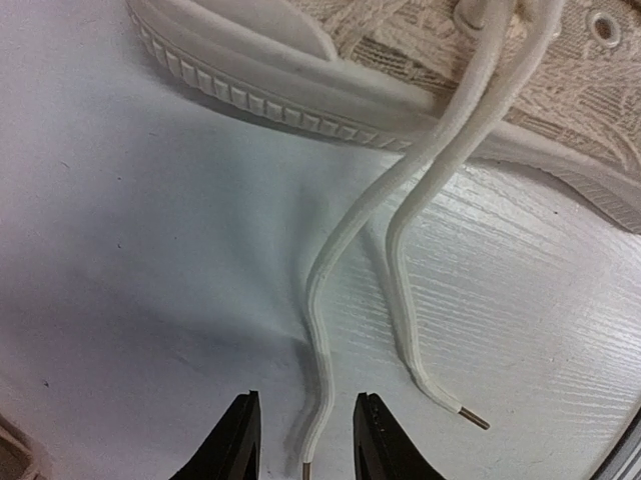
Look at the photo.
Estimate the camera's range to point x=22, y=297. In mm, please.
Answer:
117
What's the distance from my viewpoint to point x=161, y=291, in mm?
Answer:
115
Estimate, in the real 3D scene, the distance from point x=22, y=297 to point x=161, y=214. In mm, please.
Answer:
90
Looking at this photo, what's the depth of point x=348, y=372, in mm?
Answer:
118
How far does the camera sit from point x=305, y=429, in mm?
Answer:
123
